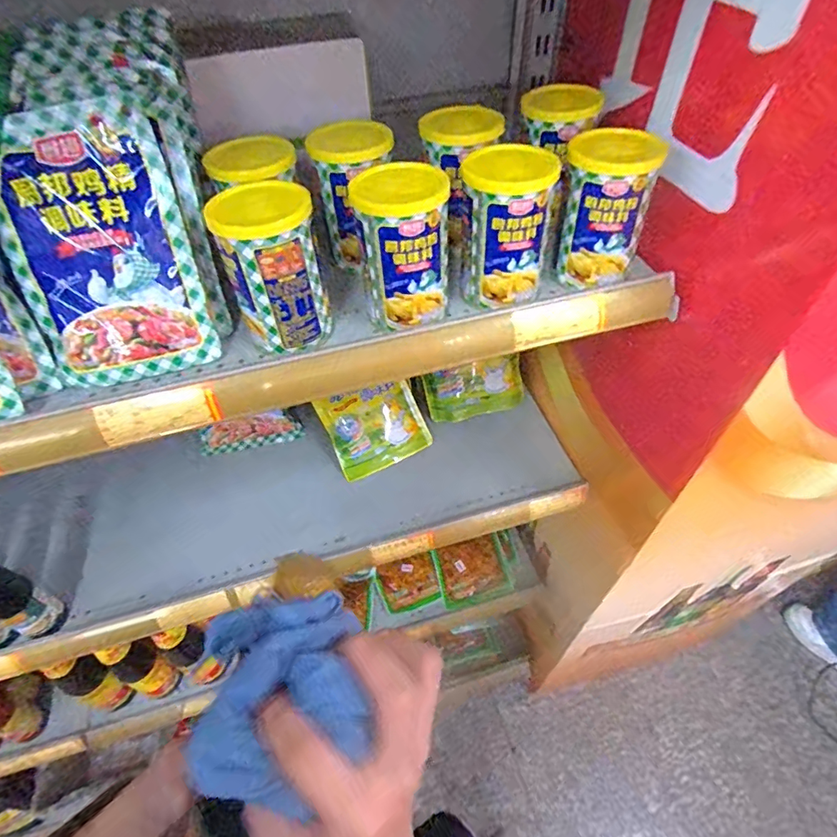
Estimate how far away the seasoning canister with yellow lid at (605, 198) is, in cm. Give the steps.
Endpoints: (618, 127), (605, 285)
Real size ≈ 13.7 cm
Size in the image = √((618 - 605)² + (285 - 127)²) = 159 px
Focal length ≈ 510 px
Depth = focal length · real size / size in the image = 510 · 13.7 / 159 = 43.9 cm
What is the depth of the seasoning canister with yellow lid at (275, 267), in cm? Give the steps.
Endpoints: (253, 182), (282, 354)
Real size ≈ 13.7 cm
Size in the image = √((282 - 253)² + (354 - 182)²) = 174 px
Depth = focal length · real size / size in the image = 510 · 13.7 / 174 = 40.2 cm
